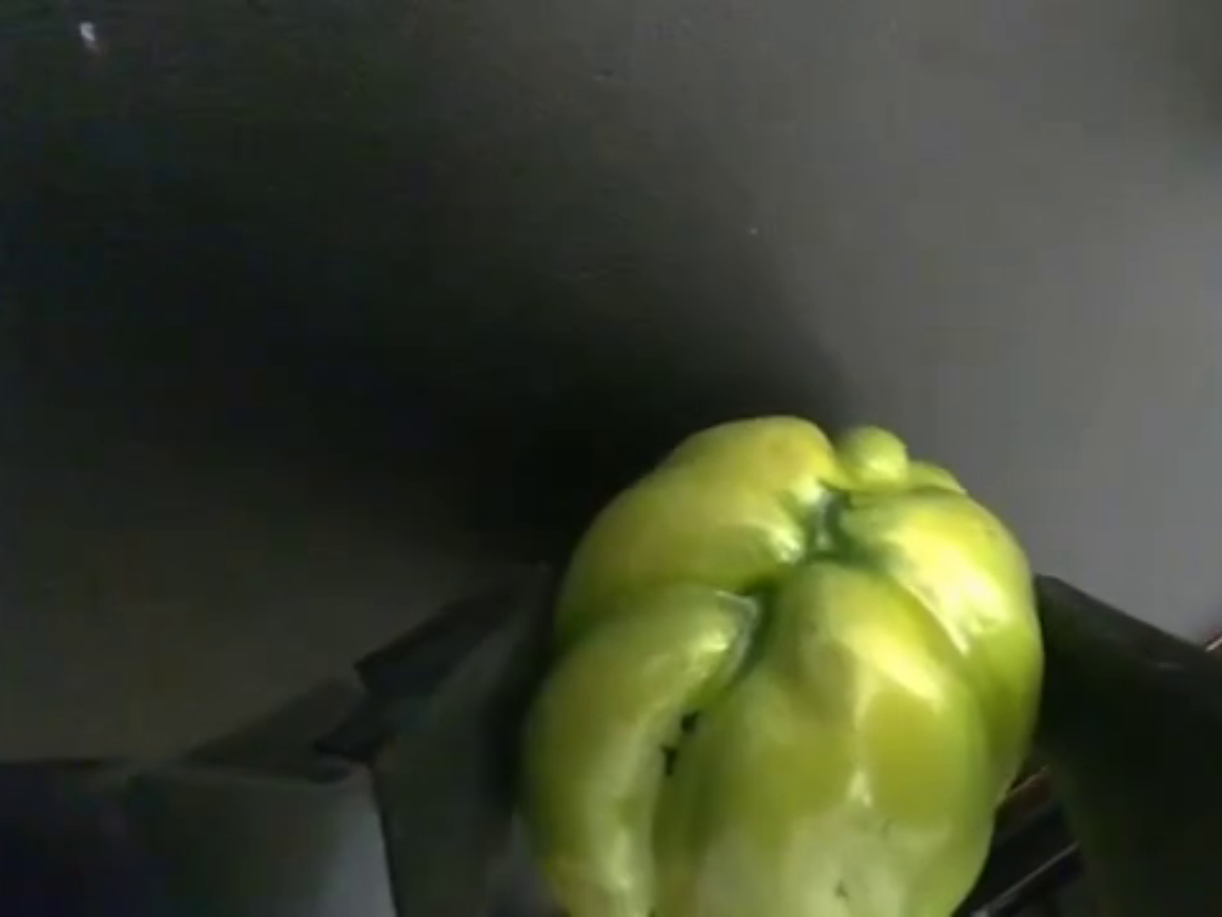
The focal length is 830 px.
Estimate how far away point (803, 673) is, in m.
0.078
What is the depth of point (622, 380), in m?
0.113
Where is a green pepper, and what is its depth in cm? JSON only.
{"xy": [780, 724], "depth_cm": 7.6}
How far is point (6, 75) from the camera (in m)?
0.074
